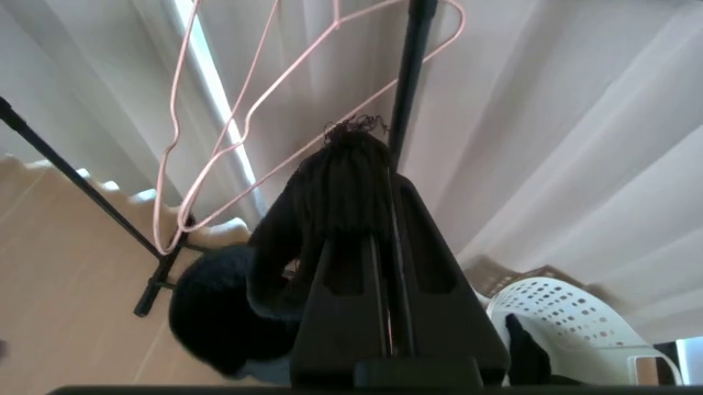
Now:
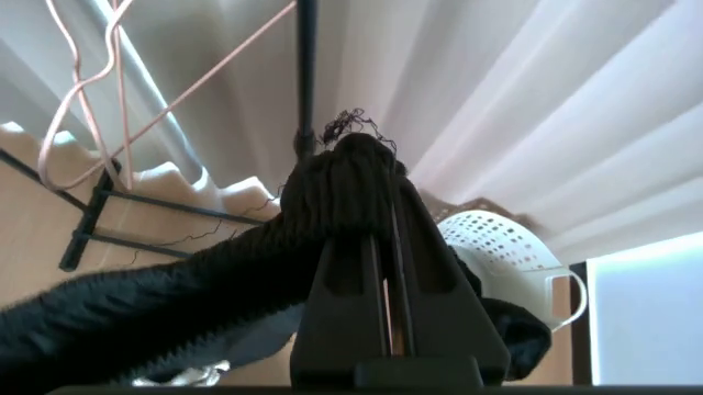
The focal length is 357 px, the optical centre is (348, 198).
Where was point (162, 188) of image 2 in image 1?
[229, 242]
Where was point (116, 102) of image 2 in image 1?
[203, 165]
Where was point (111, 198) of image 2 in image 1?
[184, 249]
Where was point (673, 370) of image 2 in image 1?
out of view
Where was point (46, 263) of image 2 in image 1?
[124, 309]
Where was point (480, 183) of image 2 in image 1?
[547, 252]
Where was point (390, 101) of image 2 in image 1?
[454, 168]
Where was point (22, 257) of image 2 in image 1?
[104, 301]
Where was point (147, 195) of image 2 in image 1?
[216, 248]
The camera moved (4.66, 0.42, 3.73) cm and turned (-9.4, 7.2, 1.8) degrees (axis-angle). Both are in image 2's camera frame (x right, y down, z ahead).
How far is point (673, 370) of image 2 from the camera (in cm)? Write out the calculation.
Same point in image 1: out of view, so can't triangulate
Estimated depth ≈ 92.1 cm
